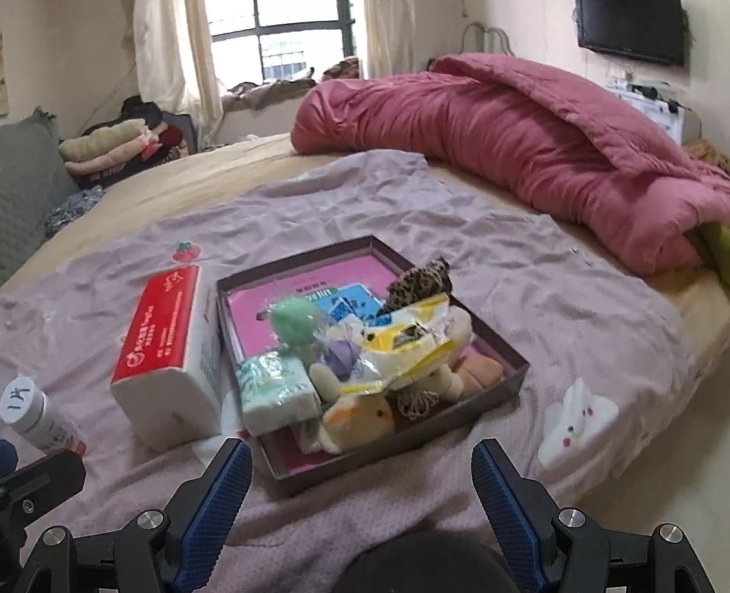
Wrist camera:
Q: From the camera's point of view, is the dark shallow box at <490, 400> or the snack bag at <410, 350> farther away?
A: the dark shallow box
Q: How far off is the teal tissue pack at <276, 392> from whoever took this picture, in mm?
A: 242 millimetres
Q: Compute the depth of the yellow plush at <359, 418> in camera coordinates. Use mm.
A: 238 millimetres
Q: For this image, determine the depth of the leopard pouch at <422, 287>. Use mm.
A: 327 millimetres
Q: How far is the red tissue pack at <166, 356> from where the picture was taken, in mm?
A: 251 millimetres
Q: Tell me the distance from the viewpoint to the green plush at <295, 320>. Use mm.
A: 291 millimetres
